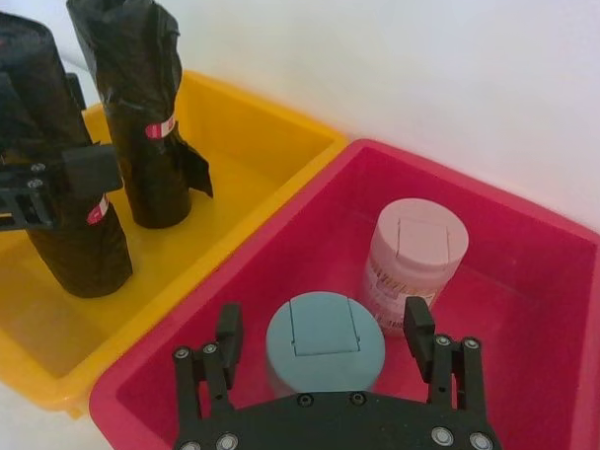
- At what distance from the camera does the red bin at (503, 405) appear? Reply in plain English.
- 22.1 cm from the camera.
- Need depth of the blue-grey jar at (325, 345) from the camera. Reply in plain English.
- Depth: 15.6 cm.
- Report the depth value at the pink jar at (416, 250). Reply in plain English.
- Roughly 19.9 cm from the viewpoint.
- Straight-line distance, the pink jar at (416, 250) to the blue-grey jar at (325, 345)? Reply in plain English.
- Around 7.5 cm.
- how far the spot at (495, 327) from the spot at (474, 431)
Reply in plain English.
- roughly 18.6 cm
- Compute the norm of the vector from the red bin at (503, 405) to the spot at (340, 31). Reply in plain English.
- 26.1 cm
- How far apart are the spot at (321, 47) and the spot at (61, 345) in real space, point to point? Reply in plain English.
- My estimate is 26.4 cm.
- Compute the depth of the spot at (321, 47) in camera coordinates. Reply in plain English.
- Roughly 28.6 cm.
